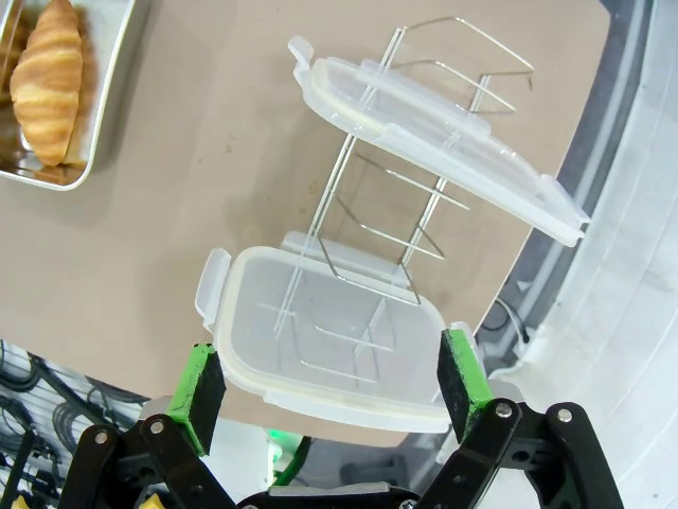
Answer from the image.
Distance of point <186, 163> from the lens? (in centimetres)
Close to 30.1 centimetres.
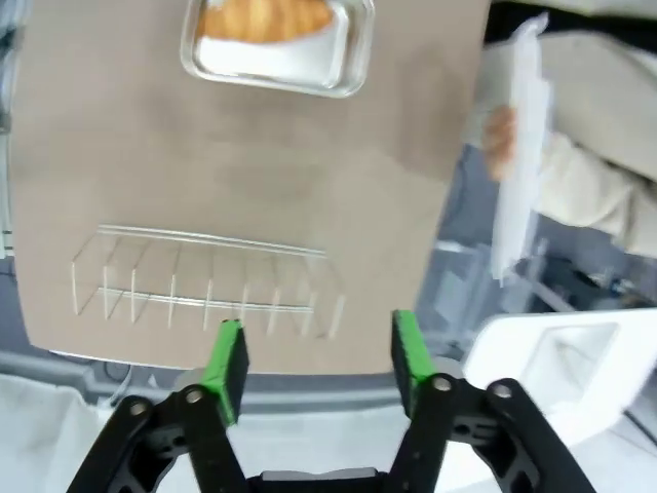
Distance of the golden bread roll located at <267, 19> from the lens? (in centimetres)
Close to 32.2 centimetres.
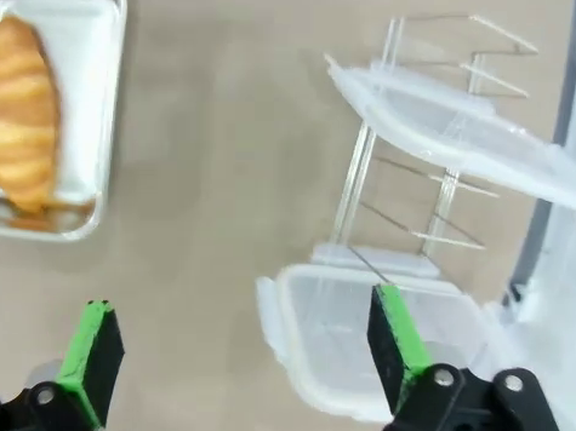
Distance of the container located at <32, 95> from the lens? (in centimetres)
Close to 25.3 centimetres.
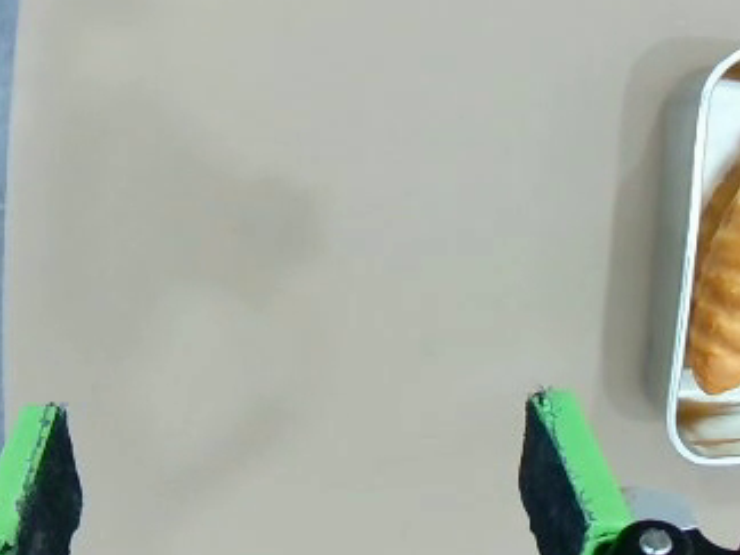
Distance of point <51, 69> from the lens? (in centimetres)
Close to 34.7 centimetres.
